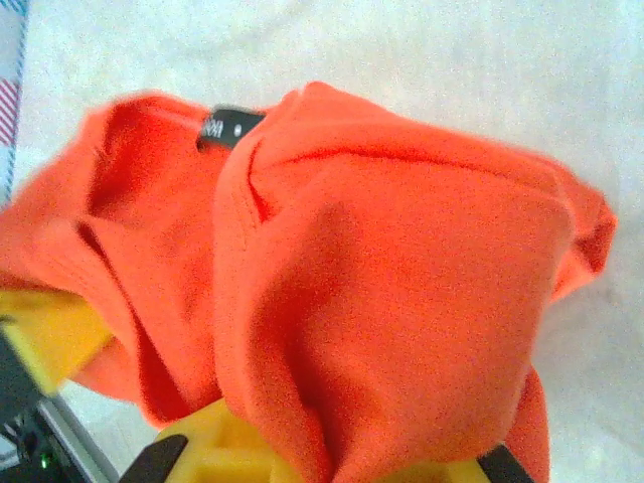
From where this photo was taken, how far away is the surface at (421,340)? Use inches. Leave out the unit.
2.9

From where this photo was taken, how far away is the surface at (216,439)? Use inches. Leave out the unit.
2.5

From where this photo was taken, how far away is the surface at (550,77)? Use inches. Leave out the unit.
5.7

